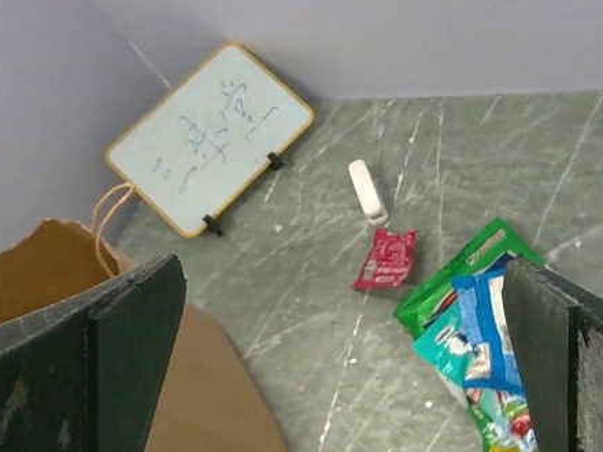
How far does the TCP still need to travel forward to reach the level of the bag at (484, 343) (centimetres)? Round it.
14 cm from the fingertips.
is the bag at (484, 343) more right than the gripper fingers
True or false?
True
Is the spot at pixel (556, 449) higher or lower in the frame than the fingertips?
The spot at pixel (556, 449) is lower in the frame.
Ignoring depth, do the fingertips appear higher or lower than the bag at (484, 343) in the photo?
In the photo, the fingertips appear higher than the bag at (484, 343).
